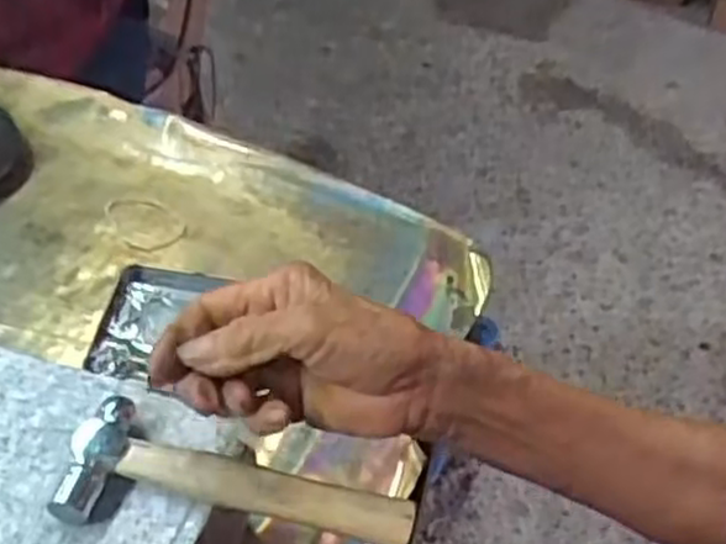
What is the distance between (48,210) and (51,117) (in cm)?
11.9

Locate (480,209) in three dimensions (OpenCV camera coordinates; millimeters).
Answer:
(197, -100, 1518)

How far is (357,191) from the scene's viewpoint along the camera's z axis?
667 millimetres

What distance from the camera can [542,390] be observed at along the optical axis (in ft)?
1.25

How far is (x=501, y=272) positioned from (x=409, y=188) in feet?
0.79

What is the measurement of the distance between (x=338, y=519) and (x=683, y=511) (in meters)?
0.15

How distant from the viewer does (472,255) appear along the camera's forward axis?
62.9cm

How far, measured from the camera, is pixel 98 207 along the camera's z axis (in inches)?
25.64

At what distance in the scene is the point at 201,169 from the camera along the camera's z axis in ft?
2.22

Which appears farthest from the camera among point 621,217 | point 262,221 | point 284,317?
point 621,217

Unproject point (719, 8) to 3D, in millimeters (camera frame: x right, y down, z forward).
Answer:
(736, -536, 1927)

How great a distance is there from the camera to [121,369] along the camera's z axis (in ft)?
1.79

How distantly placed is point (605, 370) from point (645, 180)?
1.529 feet

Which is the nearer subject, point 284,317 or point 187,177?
point 284,317

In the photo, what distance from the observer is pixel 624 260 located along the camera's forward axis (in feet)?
4.73

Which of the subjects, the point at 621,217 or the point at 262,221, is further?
the point at 621,217

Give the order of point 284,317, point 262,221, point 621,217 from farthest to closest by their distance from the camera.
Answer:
point 621,217, point 262,221, point 284,317

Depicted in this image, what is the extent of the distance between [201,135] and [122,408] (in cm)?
32.8

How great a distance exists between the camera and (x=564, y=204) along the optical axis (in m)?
1.53

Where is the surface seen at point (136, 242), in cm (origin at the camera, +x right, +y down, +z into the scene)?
(-15.4, -1.8, 62.8)

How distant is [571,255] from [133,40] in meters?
0.76

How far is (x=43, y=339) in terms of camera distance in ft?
1.85
